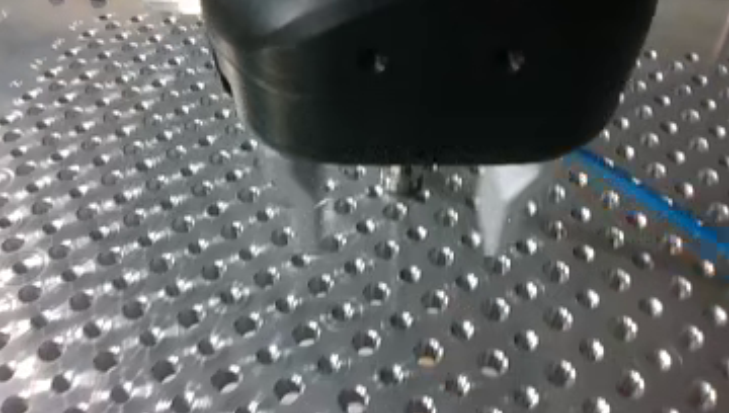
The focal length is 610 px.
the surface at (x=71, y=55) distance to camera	0.335 m.
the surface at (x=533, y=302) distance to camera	0.209 m.
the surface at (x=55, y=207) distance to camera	0.248 m.
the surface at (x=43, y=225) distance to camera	0.241 m.
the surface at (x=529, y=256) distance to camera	0.223 m.
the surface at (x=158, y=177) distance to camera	0.260 m.
